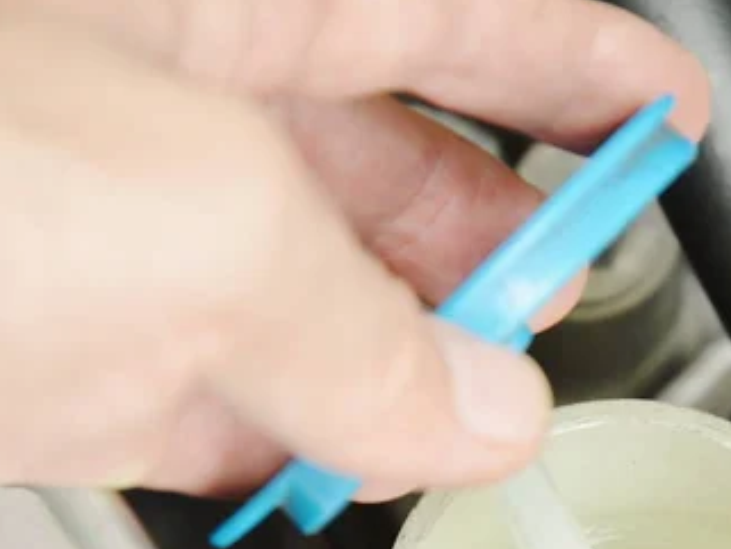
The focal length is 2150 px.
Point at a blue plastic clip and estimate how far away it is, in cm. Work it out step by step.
Pixel: (508, 288)
Edges: (217, 547), (672, 101)
Apparent size = √((672 - 217)² + (547 - 101)²) = 637 px
Physical size ≈ 7.4 cm
Depth = focal length × physical size / apparent size = 2150 × 7.4 / 637 = 25.0 cm
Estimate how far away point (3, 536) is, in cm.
27.4
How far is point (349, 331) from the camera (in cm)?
24.0
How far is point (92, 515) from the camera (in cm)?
27.3
